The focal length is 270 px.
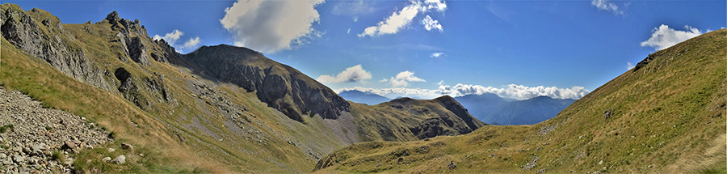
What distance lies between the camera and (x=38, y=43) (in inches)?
2854

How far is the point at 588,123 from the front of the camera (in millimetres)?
38469

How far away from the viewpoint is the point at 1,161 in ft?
43.3

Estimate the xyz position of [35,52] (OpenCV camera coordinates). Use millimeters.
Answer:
(-83965, -8882, 70062)

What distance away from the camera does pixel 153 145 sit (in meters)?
24.5

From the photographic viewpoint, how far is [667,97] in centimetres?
2947

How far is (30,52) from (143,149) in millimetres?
81802

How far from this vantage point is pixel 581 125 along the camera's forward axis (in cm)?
3922

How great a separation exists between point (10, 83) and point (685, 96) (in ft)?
198

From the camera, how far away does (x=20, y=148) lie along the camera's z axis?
14453mm

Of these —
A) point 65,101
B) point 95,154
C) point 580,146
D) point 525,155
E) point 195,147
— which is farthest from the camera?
point 195,147

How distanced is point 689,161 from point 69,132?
39.9 meters

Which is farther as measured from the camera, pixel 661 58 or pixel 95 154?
pixel 661 58

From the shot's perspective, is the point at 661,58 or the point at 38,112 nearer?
the point at 38,112

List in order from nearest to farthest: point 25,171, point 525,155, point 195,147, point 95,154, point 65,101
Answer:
point 25,171 → point 95,154 → point 65,101 → point 525,155 → point 195,147

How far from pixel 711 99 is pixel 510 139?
1274 inches

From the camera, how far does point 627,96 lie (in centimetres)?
3844

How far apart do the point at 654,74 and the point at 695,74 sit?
15649 millimetres

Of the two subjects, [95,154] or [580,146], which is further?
[580,146]

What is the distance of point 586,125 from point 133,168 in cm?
5066

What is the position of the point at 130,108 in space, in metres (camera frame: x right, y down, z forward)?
(-31.60, 2.96, 37.16)

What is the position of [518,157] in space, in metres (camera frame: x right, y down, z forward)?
(21.61, 9.82, 38.28)

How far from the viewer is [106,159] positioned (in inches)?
704
